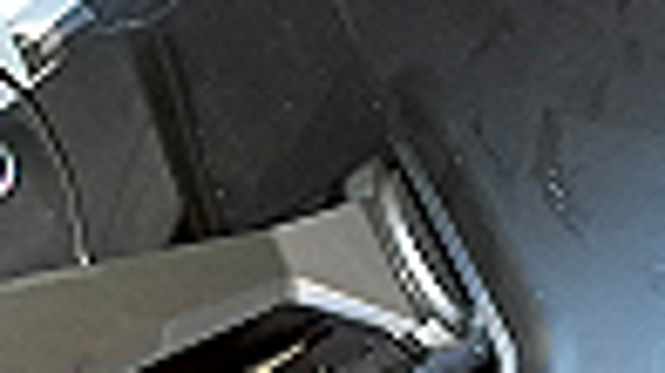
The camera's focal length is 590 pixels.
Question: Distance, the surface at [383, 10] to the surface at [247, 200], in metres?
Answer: Just about 0.188 metres.

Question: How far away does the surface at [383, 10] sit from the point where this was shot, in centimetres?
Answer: Roughly 43.7 centimetres from the viewpoint.

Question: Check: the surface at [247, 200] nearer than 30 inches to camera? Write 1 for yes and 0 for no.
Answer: 1

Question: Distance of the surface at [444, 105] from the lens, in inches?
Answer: 16.1 inches from the camera.

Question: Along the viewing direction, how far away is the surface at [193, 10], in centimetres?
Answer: I'd say 56.9 centimetres.

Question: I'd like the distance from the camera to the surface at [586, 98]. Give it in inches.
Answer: 14.6 inches from the camera.

